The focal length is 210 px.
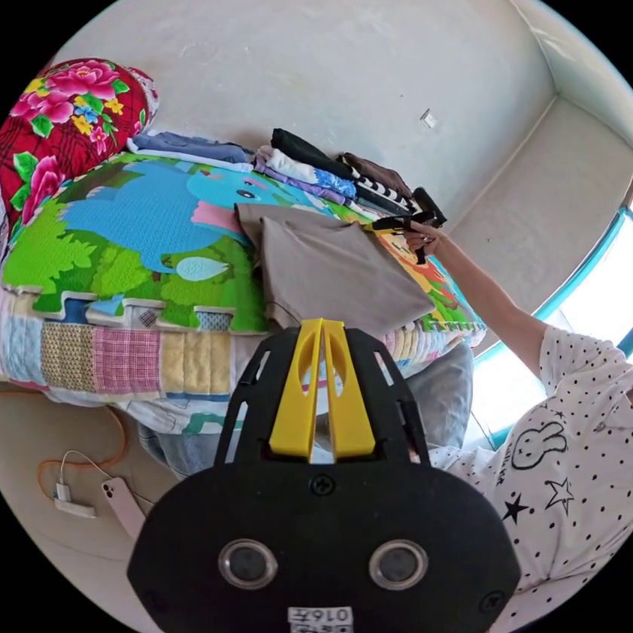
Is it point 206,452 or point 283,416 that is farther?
point 206,452

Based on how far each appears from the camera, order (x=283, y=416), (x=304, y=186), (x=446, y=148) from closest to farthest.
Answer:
1. (x=283, y=416)
2. (x=304, y=186)
3. (x=446, y=148)

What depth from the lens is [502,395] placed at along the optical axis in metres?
1.606

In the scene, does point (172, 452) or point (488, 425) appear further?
point (488, 425)

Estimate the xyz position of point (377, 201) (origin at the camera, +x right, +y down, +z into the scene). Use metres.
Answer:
(0.305, -0.584, 0.954)

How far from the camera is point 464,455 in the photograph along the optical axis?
322 millimetres

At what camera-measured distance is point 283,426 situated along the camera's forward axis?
6.6 centimetres

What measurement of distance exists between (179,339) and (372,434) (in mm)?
245

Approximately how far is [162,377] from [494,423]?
2.759 metres

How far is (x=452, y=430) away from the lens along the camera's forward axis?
1.621ft

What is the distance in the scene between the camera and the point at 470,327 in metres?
0.687

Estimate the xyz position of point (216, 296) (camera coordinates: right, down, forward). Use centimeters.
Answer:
(-13.1, -2.6, 25.9)

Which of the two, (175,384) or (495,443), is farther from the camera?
(495,443)

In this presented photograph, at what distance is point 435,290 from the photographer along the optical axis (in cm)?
70.3

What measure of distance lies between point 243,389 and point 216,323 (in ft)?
0.663

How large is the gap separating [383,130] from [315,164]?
69.3cm

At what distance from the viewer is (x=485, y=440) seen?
1.535 m

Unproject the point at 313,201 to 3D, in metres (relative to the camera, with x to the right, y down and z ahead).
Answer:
(-0.015, -0.449, 0.761)

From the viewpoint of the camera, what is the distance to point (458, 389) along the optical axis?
558 millimetres

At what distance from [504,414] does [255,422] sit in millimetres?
2689

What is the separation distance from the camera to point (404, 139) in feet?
3.387

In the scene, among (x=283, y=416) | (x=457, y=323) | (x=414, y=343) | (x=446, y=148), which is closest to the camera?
(x=283, y=416)

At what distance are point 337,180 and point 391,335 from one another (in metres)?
0.727
